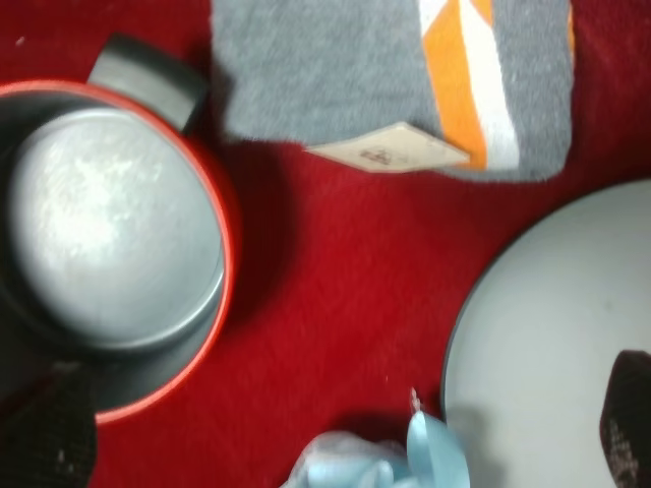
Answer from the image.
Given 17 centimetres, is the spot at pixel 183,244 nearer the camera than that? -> No.
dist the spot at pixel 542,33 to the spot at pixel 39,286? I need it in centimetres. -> 28.6 centimetres.
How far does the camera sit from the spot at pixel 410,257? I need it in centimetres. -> 34.3 centimetres.
